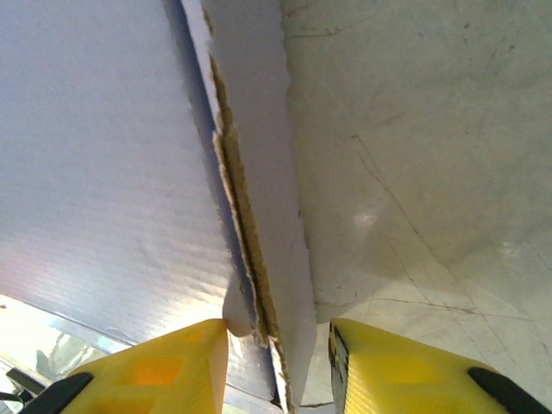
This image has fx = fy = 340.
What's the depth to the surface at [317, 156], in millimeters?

89 millimeters

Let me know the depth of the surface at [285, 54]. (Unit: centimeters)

7.8 centimeters

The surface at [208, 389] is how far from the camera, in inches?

2.8 inches

